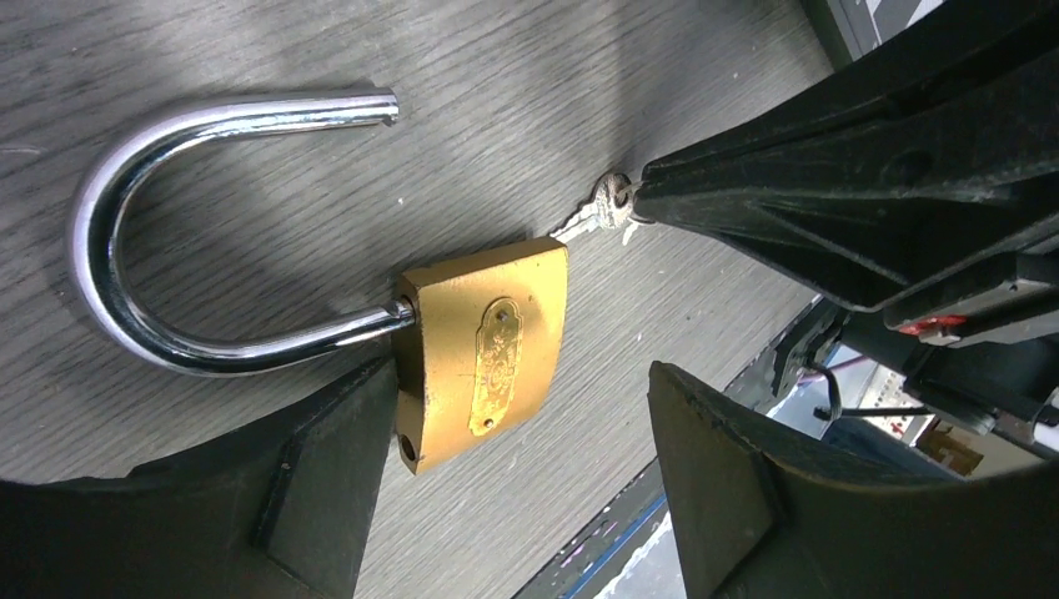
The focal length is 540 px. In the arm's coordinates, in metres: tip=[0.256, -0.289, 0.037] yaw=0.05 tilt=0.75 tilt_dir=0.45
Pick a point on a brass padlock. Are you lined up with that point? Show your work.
Brass padlock: at (476, 352)
Where the gripper would land, going straight down: (504, 356)
Offset right in the image ≈ -0.009 m
Offset up in the image ≈ 0.005 m
Image right, in the arm's axes = (cos(yaw), sin(yaw)) = (cos(0.05), sin(0.05)) = (0.999, 0.050)
Image up, in the arm's axes = (-sin(yaw), cos(yaw)) = (-0.050, 0.999)
Move = offset right × image right + offset up × image up = -0.009 × (0.999, 0.050) + 0.005 × (-0.050, 0.999) = (-0.009, 0.005) m
New position = tip + move = (0.256, -0.289) + (-0.009, 0.005) = (0.247, -0.284) m
Distance to move = √((-0.009)² + 0.005²) = 0.010 m
Lined up (within 0.02 m)? 0.010 < 0.02, so yes
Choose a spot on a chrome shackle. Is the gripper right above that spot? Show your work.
Chrome shackle: at (236, 119)
Where the gripper would land, going straight down: (504, 356)
Offset right in the image ≈ -0.048 m
Offset up in the image ≈ 0.073 m
Image right, in the arm's axes = (cos(yaw), sin(yaw)) = (cos(0.05), sin(0.05)) = (0.999, 0.050)
Image up, in the arm's axes = (-sin(yaw), cos(yaw)) = (-0.050, 0.999)
Move = offset right × image right + offset up × image up = -0.048 × (0.999, 0.050) + 0.073 × (-0.050, 0.999) = (-0.052, 0.071) m
New position = tip + move = (0.256, -0.289) + (-0.052, 0.071) = (0.204, -0.218) m
Distance to move = √((-0.052)² + 0.071²) = 0.088 m
Lined up (within 0.02 m)? 0.088 ≥ 0.02, so no
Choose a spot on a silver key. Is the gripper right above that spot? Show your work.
Silver key: at (605, 212)
Where the gripper would land, going straight down: (504, 356)
Offset right in the image ≈ 0.055 m
Offset up in the image ≈ 0.022 m
Image right, in the arm's axes = (cos(yaw), sin(yaw)) = (cos(0.05), sin(0.05)) = (0.999, 0.050)
Image up, in the arm's axes = (-sin(yaw), cos(yaw)) = (-0.050, 0.999)
Move = offset right × image right + offset up × image up = 0.055 × (0.999, 0.050) + 0.022 × (-0.050, 0.999) = (0.054, 0.025) m
New position = tip + move = (0.256, -0.289) + (0.054, 0.025) = (0.310, -0.264) m
Distance to move = √(0.054² + 0.025²) = 0.060 m
Lined up (within 0.02 m)? 0.060 ≥ 0.02, so no
